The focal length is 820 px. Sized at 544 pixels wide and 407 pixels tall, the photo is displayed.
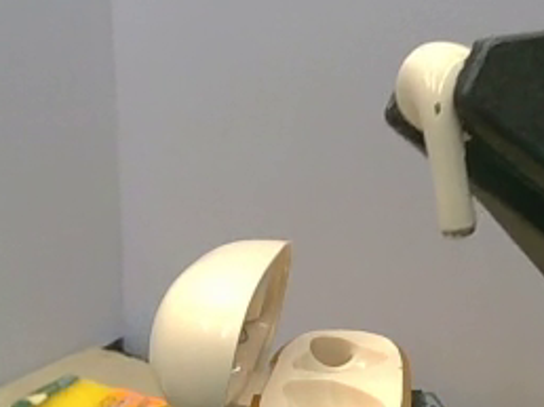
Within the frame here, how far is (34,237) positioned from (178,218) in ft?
0.486

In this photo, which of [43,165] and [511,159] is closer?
[511,159]

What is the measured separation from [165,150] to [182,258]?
0.119 metres

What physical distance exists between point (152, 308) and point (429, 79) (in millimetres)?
870

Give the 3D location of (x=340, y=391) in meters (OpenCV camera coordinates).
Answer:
(0.010, 0.028, 0.121)

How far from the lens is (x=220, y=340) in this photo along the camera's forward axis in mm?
108

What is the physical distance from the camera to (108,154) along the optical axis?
938 mm

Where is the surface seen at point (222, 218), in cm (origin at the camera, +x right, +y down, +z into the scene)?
(-5.0, 1.7, 88.5)

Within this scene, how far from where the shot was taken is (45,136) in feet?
2.820

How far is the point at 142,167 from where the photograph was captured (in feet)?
3.065

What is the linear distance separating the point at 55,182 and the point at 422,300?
39.4cm

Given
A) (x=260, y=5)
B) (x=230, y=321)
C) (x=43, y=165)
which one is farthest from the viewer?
(x=43, y=165)

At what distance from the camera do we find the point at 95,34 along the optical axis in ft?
2.935

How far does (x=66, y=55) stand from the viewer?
86.6 centimetres

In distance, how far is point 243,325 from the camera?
0.110m

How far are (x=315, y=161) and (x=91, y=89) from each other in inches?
10.20

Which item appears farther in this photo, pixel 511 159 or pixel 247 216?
pixel 247 216

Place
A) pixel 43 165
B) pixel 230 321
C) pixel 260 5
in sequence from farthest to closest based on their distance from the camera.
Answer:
pixel 43 165 > pixel 260 5 > pixel 230 321

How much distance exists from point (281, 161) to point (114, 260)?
10.19 inches

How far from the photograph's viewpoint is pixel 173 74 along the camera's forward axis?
883 mm

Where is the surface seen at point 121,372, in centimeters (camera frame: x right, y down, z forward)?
(-16.0, 18.1, 89.3)

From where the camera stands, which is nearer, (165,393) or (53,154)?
(165,393)

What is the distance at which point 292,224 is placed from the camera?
837 millimetres
